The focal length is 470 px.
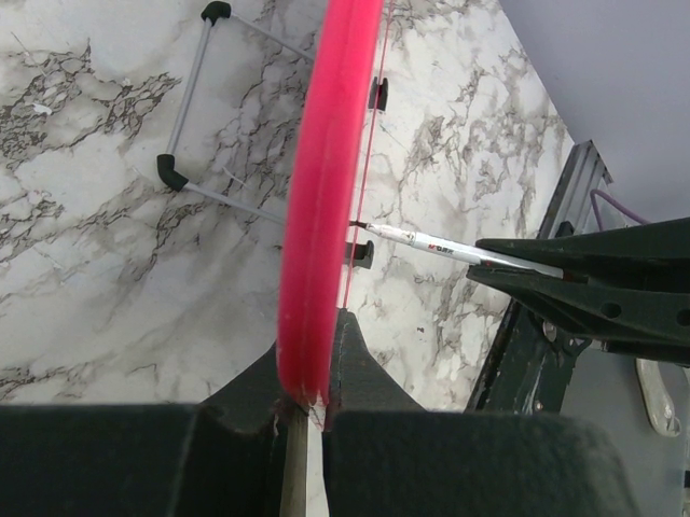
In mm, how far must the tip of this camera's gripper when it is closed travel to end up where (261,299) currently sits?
185

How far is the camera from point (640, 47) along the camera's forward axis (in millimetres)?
668

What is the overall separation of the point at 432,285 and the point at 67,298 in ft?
1.02

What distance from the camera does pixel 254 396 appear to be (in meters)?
0.08

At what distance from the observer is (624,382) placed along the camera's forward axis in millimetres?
684

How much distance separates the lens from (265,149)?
35.6 cm

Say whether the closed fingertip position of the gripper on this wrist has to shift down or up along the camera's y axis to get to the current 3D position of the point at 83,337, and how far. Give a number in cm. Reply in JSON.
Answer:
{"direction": "down", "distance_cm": 2.3}

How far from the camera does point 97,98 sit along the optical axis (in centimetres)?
28.2

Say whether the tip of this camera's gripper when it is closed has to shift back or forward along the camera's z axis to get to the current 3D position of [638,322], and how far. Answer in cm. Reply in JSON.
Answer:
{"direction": "forward", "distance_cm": 7.1}

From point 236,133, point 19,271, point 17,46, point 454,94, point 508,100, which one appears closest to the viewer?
point 19,271

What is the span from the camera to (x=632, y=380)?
0.70m

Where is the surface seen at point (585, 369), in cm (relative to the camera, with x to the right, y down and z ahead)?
(32.2, 14.9, 61.8)

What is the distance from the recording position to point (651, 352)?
246 millimetres

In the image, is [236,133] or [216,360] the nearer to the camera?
[216,360]

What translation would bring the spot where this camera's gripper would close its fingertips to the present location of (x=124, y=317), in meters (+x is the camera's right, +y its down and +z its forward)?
(-0.120, 0.013, 0.118)

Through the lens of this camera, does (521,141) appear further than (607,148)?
No

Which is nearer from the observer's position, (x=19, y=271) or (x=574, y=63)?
(x=19, y=271)

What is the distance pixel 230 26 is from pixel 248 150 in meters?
0.10

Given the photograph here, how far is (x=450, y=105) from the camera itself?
1.781ft

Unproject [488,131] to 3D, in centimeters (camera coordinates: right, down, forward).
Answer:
(18.1, -16.0, 58.9)

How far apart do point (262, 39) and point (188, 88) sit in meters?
0.09

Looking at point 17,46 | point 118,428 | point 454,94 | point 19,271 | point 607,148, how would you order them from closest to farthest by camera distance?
point 118,428 < point 19,271 < point 17,46 < point 454,94 < point 607,148

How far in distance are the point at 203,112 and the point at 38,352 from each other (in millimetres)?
185

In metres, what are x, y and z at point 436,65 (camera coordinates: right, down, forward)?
(0.105, -0.223, 0.539)

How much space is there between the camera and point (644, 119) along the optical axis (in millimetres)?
727

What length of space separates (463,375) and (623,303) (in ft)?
0.82

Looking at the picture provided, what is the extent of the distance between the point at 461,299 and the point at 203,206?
0.932 feet
